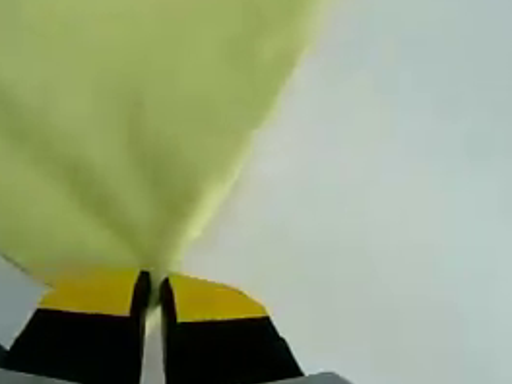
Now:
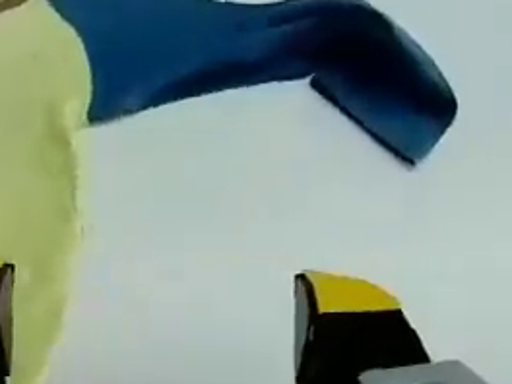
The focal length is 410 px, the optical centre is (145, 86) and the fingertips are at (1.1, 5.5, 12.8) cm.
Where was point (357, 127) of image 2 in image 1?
out of view
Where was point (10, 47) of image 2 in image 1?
out of view
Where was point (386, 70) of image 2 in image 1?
out of view
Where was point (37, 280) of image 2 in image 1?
[268, 14]
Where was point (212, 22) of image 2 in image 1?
out of view
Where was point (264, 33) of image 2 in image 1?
out of view
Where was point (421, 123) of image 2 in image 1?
out of view
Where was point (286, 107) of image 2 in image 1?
out of view
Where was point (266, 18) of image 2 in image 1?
out of view
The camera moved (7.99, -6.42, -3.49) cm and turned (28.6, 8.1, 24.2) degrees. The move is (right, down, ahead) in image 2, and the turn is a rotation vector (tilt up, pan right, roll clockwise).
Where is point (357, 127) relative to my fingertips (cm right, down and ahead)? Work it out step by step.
Match in image 1: out of view, so can't triangulate
Depth by eye ≈ 21.7 cm
Right of the camera ≈ 12.5 cm
Down from the camera ≈ 2.4 cm
From the fingertips = (right, down, depth) - fingertips = (12.5, 2.4, 21.7) - (1.1, 5.5, 12.8) = (11.4, -3.1, 8.9) cm
Between the fingers? no
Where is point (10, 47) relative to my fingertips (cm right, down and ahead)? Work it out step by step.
Match in image 1: out of view, so can't triangulate
Depth by eye ≈ 33.8 cm
Right of the camera ≈ -11.6 cm
Down from the camera ≈ -3.3 cm
From the fingertips = (right, down, depth) - fingertips = (-11.6, -3.3, 33.8) - (1.1, 5.5, 12.8) = (-12.7, -8.8, 21.0) cm
Between the fingers? no
